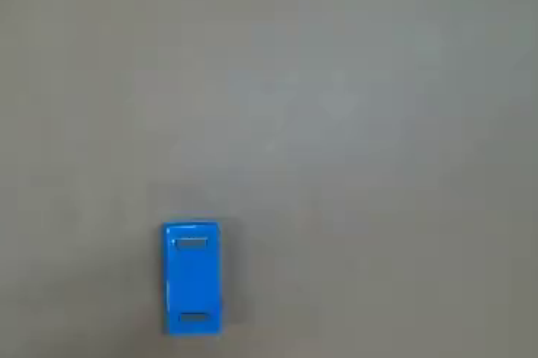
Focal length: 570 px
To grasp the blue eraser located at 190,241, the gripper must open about 5.3 centimetres.
